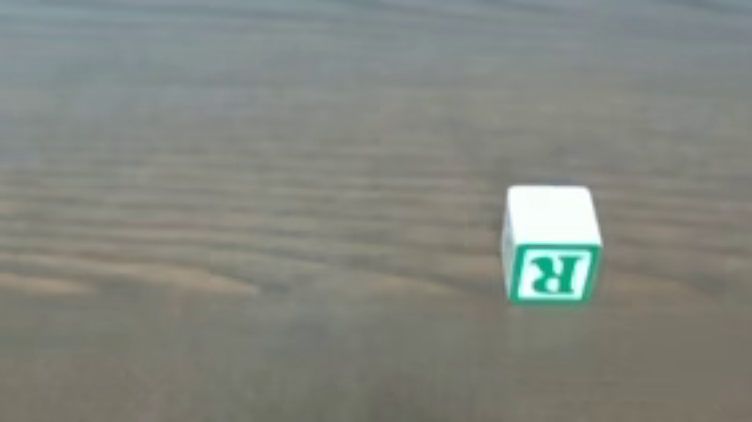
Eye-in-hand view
[INFO] grip width for the cube at (554, 245): 33 mm.
